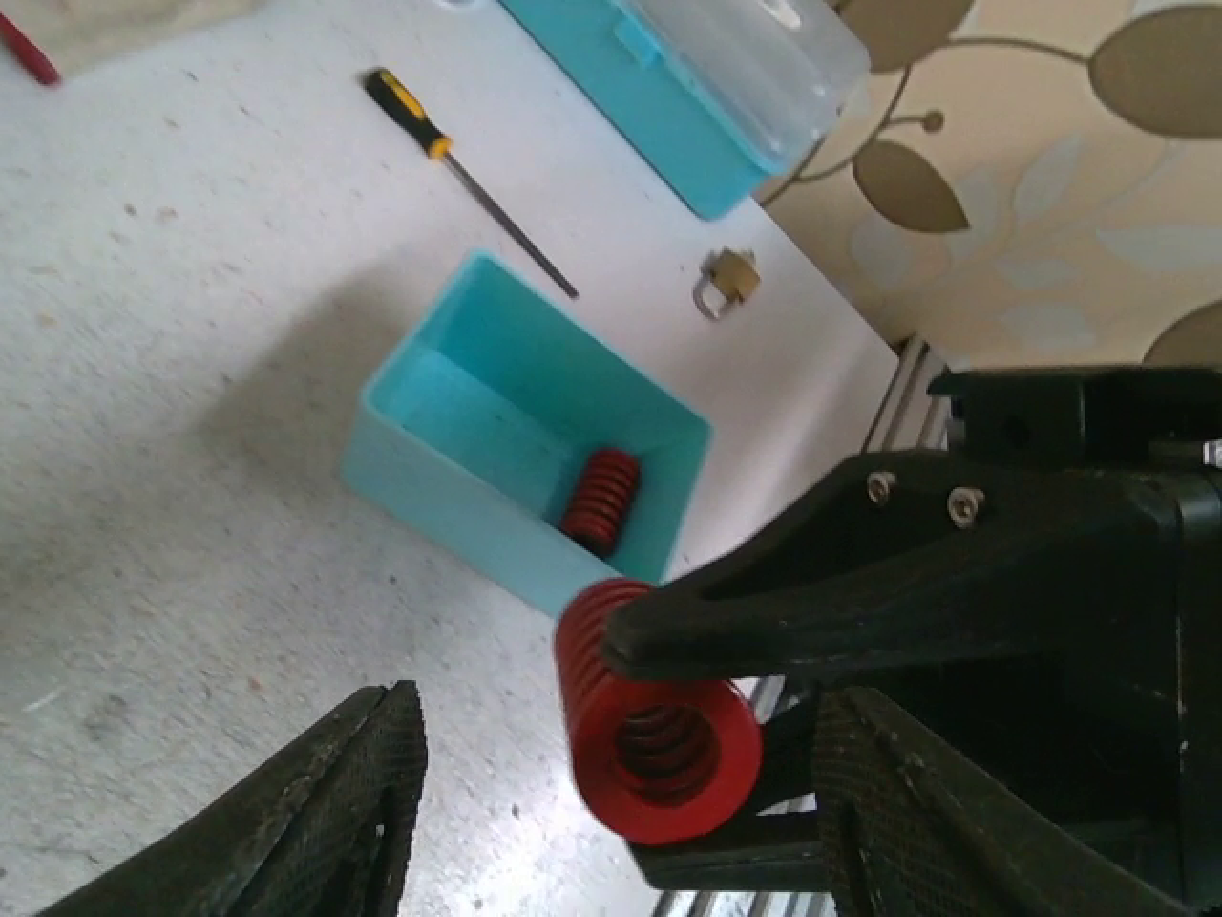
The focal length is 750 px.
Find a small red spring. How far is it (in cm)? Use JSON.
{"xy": [608, 482], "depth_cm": 37.2}
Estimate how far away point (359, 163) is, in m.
0.409
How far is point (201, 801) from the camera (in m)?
0.253
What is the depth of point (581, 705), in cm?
12.3
